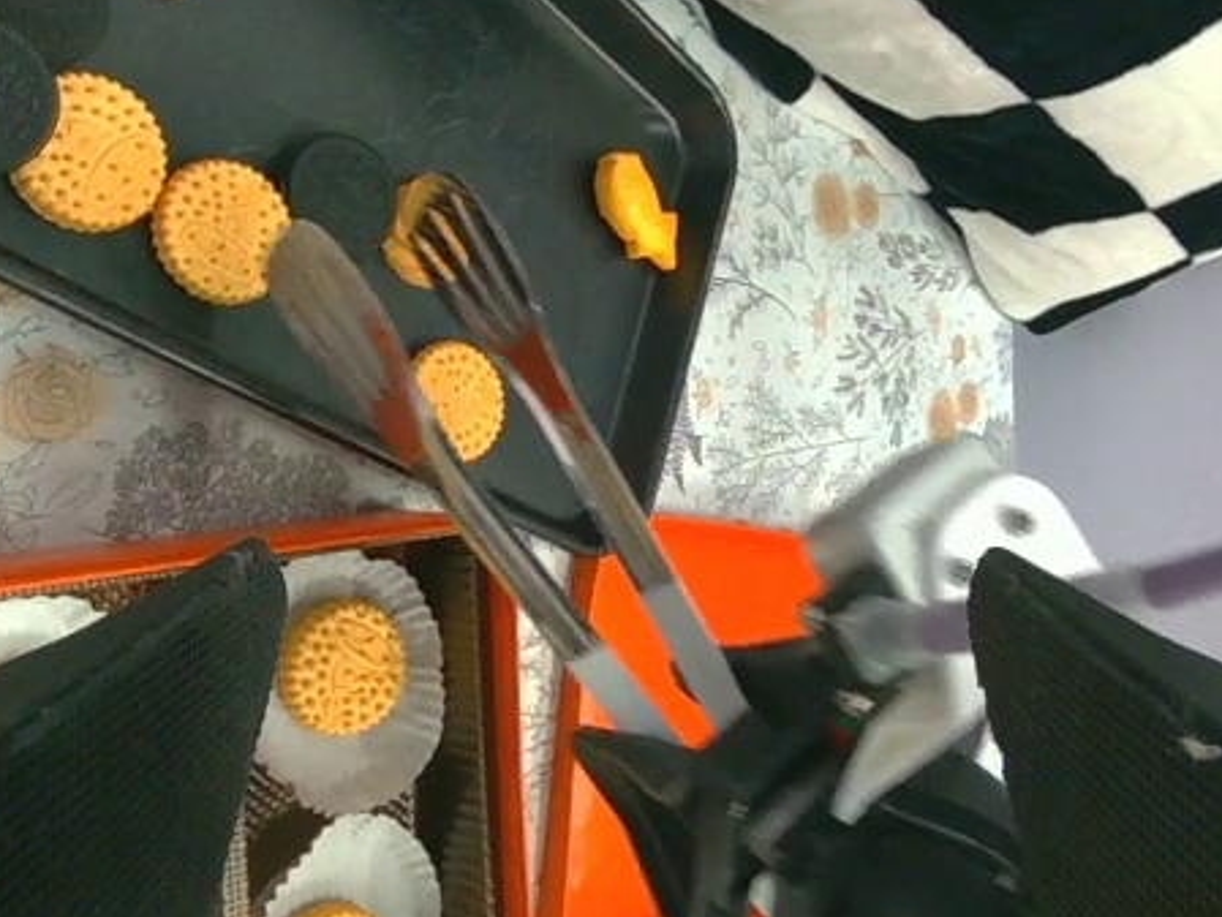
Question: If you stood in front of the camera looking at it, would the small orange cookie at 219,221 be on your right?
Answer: Yes

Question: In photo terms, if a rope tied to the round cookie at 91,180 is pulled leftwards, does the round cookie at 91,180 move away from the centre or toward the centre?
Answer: Away from the centre

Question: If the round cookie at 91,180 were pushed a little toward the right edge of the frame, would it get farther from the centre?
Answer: No

